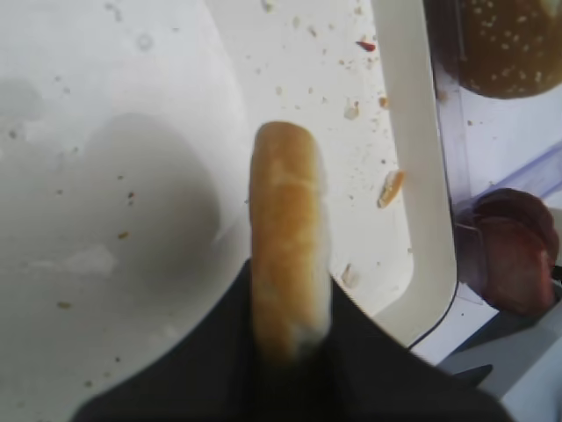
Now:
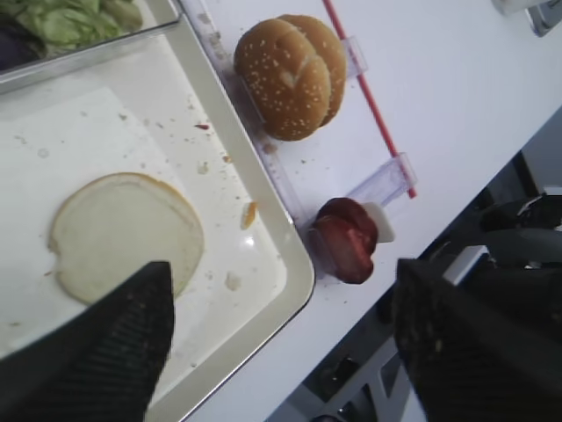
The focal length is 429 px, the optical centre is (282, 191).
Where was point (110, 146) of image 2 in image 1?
[240, 51]
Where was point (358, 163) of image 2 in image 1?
[528, 138]
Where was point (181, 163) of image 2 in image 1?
[327, 97]
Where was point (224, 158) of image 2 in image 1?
[380, 101]
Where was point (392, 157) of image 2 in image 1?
out of view
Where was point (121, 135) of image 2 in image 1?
[259, 37]
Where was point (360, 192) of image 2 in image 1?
[521, 179]
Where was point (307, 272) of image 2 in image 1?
[447, 283]
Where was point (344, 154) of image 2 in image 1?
[517, 123]
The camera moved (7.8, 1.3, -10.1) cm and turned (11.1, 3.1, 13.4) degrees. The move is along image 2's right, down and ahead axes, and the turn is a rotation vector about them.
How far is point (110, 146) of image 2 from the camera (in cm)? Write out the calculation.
Match in image 1: (240, 51)
Lens distortion: small
With the camera's turn undone = (240, 51) rotated by (-11.1, -3.1, -13.4) degrees = (198, 153)
Disparity in x = 198 - 110 = 88 px
Pixels from centre = 198 - 282 = -84 px
Depth = (focal length · move right - pixels from centre · move ahead) / disparity = (429 · 7.8 - (-84) · (-10.1)) / 88 = (3346.2 - 848.4) / 88 = 2497.8 / 88 = 28.4 cm
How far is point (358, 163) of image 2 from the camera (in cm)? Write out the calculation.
Match in image 1: (528, 138)
Lens distortion: small
With the camera's turn undone = (528, 138) rotated by (-11.1, -3.1, -13.4) degrees = (486, 171)
Disparity in x = 486 - 358 = 128 px
Pixels from centre = 486 - 282 = 204 px
Depth = (focal length · move right - pixels from centre · move ahead) / disparity = (429 · 7.8 - 204 · (-10.1)) / 128 = (3346.2 - (-2060.4)) / 128 = 5406.6 / 128 = 42.2 cm
